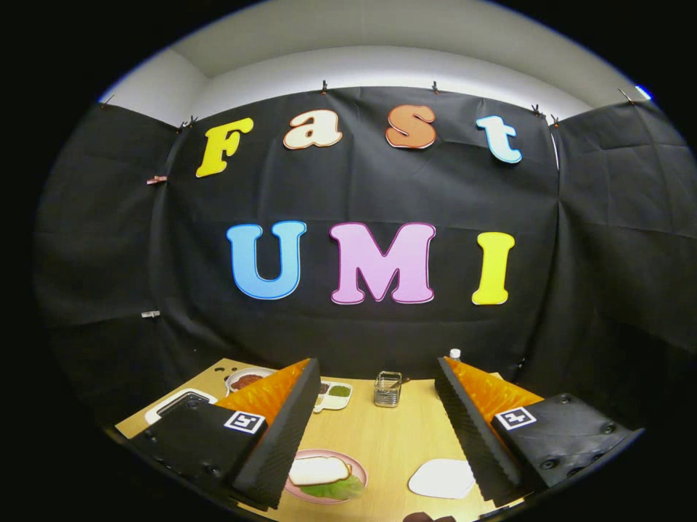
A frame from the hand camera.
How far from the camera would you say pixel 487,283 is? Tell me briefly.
Depth: 75.3 centimetres.
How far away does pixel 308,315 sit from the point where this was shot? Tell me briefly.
83.1 centimetres.
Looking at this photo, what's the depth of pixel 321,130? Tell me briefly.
82.9 centimetres, roughly.
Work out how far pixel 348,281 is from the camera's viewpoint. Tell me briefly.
Maybe 80.7 centimetres.
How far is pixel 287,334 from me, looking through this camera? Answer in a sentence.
Its depth is about 84.5 centimetres.
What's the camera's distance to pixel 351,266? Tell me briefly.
Close to 80.4 centimetres.
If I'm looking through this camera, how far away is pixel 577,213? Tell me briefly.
About 61.3 centimetres.
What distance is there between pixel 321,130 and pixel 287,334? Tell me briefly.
About 92.5 centimetres.
